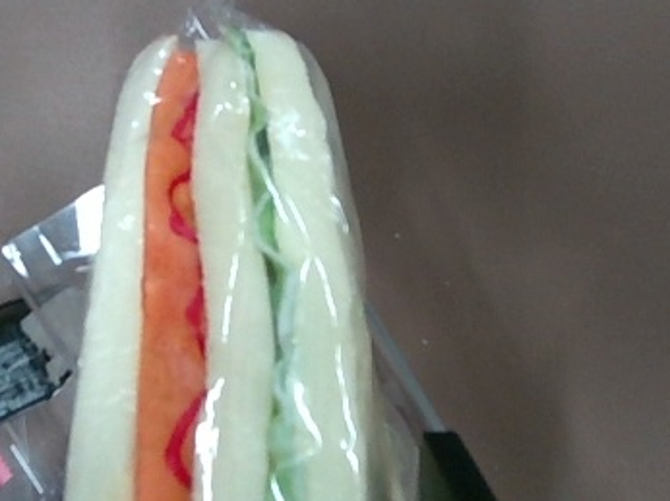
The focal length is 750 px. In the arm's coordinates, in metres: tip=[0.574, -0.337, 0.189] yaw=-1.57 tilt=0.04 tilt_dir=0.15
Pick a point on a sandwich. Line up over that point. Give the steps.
Sandwich: pixel (221, 376)
Where the gripper would land: (209, 440)
Offset right in the picture ≈ 0.004 m
Offset up in the picture ≈ 0.021 m
Picture right, in the arm's axes = (cos(yaw), sin(yaw)) = (cos(-1.57), sin(-1.57)) = (0.001, -1.000)
Picture up, in the arm's axes = (-sin(yaw), cos(yaw)) = (1.000, 0.001)
Move = offset right × picture right + offset up × picture up = 0.004 × (0.001, -1.000) + 0.021 × (1.000, 0.001) = (0.021, -0.004) m
Goal = tip + move = (0.574, -0.337) + (0.021, -0.004) = (0.595, -0.341) m
Length of the move = √(0.021² + (-0.004)²) = 0.021 m
Already lined up (within 0.02 m)? 0.021 ≥ 0.02, so no
